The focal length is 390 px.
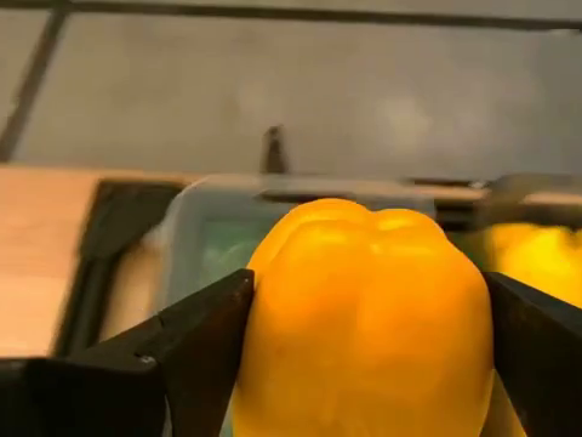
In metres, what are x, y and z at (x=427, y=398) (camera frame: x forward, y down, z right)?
(0.084, 0.040, 0.030)

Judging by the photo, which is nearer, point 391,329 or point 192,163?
point 391,329

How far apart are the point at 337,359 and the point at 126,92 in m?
1.503

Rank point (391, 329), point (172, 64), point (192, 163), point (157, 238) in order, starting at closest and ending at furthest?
point (391, 329) < point (157, 238) < point (192, 163) < point (172, 64)

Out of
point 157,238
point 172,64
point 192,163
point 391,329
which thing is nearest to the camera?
point 391,329

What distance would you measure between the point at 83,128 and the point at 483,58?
144.3cm

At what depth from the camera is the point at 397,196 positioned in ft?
0.781

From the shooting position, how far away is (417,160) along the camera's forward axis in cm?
124.8

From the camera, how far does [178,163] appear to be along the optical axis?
1.258 m

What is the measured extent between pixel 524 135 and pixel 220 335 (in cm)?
148.4

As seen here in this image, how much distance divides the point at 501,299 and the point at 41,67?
175.1 centimetres

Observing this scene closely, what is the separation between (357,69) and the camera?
142.3 cm

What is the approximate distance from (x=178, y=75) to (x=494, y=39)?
1.208 m

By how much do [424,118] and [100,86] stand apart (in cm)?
113.0

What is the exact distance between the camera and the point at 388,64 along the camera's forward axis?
1.429 metres

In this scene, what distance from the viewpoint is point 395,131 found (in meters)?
1.301

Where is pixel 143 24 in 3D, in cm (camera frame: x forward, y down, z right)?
(154.6, -74.0, -56.1)

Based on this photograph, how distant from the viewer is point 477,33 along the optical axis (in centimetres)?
149.3

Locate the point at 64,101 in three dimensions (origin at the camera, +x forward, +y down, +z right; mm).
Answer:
(1386, -396, -763)

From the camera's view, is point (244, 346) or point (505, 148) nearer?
point (244, 346)

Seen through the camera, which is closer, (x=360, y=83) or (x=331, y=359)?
(x=331, y=359)

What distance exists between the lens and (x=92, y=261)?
0.901 ft

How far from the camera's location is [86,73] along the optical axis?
56.74 inches
